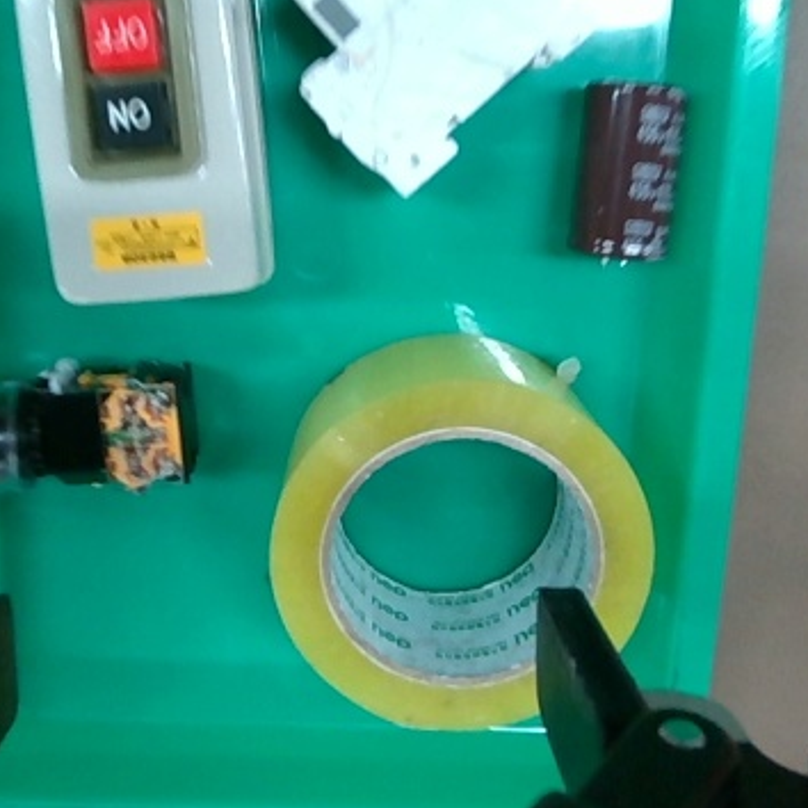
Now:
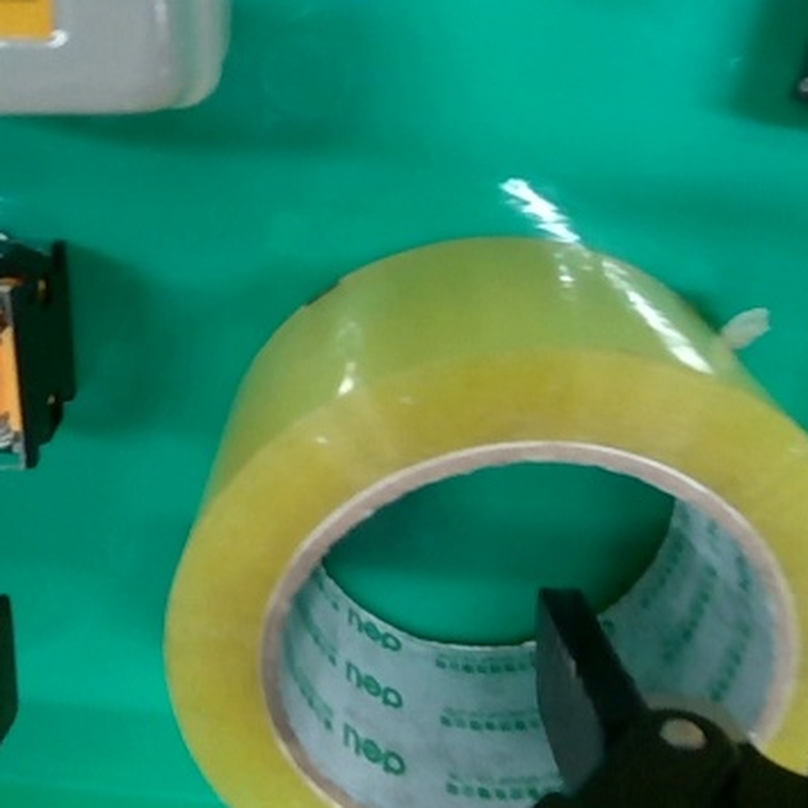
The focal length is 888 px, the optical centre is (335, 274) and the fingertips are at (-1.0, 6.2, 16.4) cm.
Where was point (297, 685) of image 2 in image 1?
[342, 593]
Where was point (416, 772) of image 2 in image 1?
[417, 648]
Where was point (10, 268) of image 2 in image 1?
[166, 376]
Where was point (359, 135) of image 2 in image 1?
[346, 288]
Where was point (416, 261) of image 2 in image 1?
[384, 351]
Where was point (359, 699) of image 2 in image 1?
[381, 614]
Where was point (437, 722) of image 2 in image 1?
[429, 627]
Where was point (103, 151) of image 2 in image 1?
[211, 311]
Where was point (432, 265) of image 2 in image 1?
[392, 354]
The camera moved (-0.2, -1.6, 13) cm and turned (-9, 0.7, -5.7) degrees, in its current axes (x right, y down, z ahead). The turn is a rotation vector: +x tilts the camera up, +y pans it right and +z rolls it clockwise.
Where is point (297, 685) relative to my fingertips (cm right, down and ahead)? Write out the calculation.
Same point in image 1: (342, 593)
Lens distortion: small
Without the rotation = (342, 593) rotated by (9, -0.7, 5.7) degrees = (307, 442)
Shift in y = 442 − 685 = -243 px
Pixels from centre = 442 − 274 = 168 px
Depth = (focal length × move down − pixels from centre × move ahead) / shift = (888 × (-1.6) − 168 × 13) / (-243) = (-1420.8 − 2184) / (-243) = -3604.8 / (-243) = 14.8 cm
Right of the camera = (x − centre x) × depth / focal length = (297 − 335) × 14.8 / 888 = -0.6 cm
Down from the camera = (y − centre y) × depth / focal length = (685 − 274) × 14.8 / 888 = 6.9 cm
Offset = (right, down, depth) − fingertips = (-0.6, 6.9, 14.8) − (-1.0, 6.2, 16.4) = (0.4, 0.7, -1.6) cm
If I closed now, would that point be between the fingertips? yes
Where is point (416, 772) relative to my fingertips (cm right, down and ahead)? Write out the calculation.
Same point in image 1: (417, 648)
Lens distortion: small
Without the rotation = (417, 648) rotated by (9, -0.7, 5.7) degrees = (373, 498)
Shift in y = 498 − 772 = -274 px
Pixels from centre = 498 − 274 = 224 px
Depth = (focal length × move down − pixels from centre × move ahead) / shift = (888 × (-1.6) − 224 × 13) / (-274) = (-1420.8 − 2912) / (-274) = -4332.8 / (-274) = 15.8 cm
Right of the camera = (x − centre x) × depth / focal length = (416 − 335) × 15.8 / 888 = 1.4 cm
Down from the camera = (y − centre y) × depth / focal length = (772 − 274) × 15.8 / 888 = 8.9 cm
Offset = (right, down, depth) − fingertips = (1.4, 8.9, 15.8) − (-1.0, 6.2, 16.4) = (2.4, 2.7, -0.6) cm
If I closed now, would that point be between the fingertips? no
